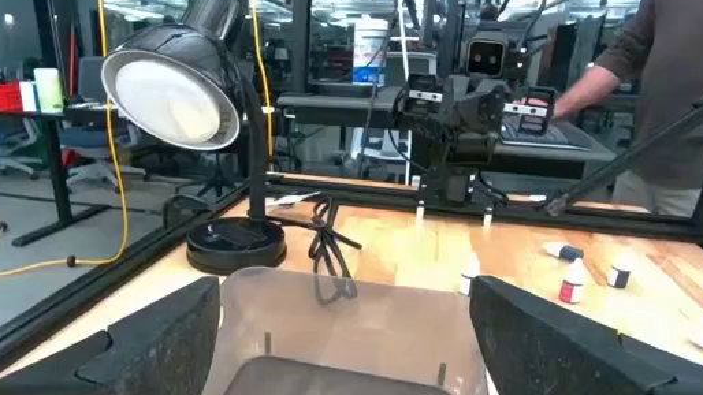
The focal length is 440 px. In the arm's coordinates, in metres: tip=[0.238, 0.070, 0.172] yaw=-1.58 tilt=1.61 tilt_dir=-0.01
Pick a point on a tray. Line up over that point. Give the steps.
Tray: pixel (334, 377)
Going straight down, the gripper lands: below the image
Offset right in the image ≈ 0.015 m
Offset up in the image ≈ 0.205 m
Image right, in the arm's axes = (cos(yaw), sin(yaw)) = (cos(-1.58), sin(-1.58)) = (-0.009, -1.000)
Image up, in the arm's axes = (-sin(yaw), cos(yaw)) = (1.000, -0.009)
Move = offset right · image right + offset up · image up = 0.015 · (-0.009, -1.000) + 0.205 · (1.000, -0.009) = (0.205, -0.017) m
Goal = tip + move = (0.238, 0.070) + (0.205, -0.017) = (0.443, 0.053) m
Distance to move = √(0.205² + (-0.017)²) = 0.206 m
Lined up before the move (within 0.02 m)? 0.206 ≥ 0.02, so no
